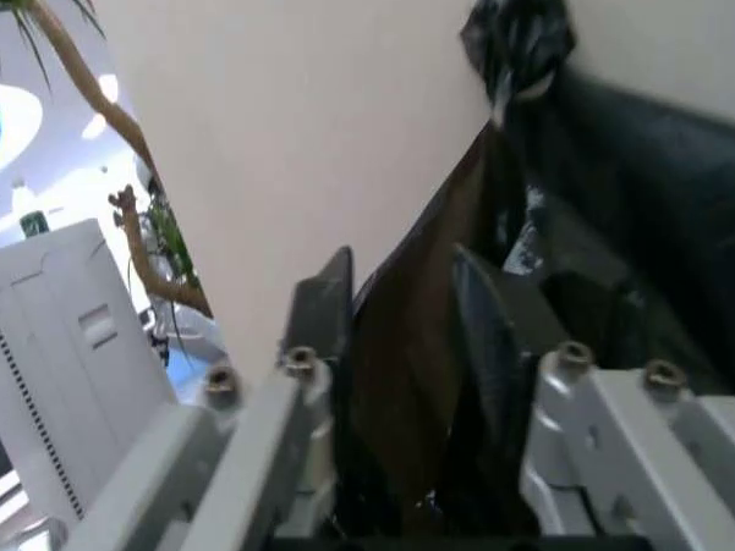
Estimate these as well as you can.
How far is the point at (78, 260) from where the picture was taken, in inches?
Its depth is about 40.8 inches.
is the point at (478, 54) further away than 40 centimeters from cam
No.
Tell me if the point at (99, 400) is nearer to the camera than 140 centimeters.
Yes.
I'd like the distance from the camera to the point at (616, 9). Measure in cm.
Somewhere near 27.6 centimeters.
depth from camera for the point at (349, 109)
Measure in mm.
I'd say 407 millimeters.
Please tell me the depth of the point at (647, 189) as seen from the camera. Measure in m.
I'd say 0.264 meters.
